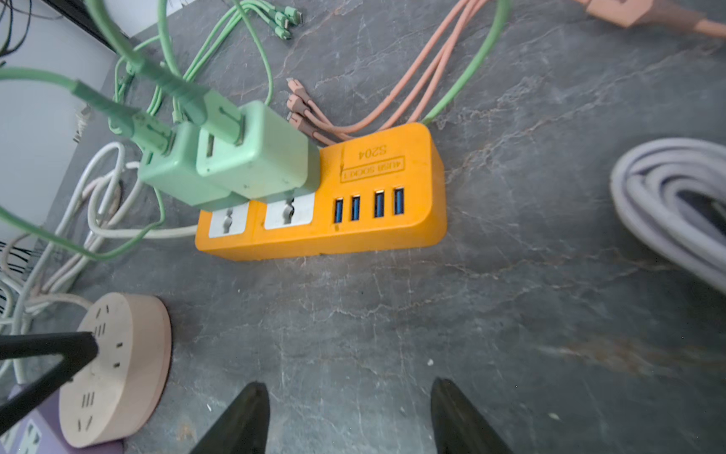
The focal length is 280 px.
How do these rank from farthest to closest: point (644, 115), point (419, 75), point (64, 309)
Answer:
point (64, 309) > point (419, 75) > point (644, 115)

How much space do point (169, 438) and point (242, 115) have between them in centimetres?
21.1

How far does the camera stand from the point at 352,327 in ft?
0.496

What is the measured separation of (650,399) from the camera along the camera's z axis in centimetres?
9.8

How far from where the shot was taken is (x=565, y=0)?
0.495ft

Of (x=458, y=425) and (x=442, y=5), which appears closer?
(x=458, y=425)

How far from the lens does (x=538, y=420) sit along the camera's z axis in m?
0.109

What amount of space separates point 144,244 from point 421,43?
0.299 m

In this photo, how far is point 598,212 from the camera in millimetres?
120

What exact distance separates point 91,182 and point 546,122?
0.505 m

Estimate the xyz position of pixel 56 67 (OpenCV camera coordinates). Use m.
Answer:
(-0.546, -0.267, 0.477)

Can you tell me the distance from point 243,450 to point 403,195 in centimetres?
10.1

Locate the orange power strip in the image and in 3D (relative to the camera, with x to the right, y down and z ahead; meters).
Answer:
(325, 218), at (-0.019, -0.004, 0.142)

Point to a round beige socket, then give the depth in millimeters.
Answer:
(119,366), 185 millimeters

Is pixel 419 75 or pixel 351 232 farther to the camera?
pixel 419 75

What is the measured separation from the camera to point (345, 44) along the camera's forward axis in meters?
0.218

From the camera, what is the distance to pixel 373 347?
0.143 meters

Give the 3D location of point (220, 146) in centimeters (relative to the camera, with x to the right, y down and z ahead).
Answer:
(-6.2, -3.2, 11.9)

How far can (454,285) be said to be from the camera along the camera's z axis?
135 mm
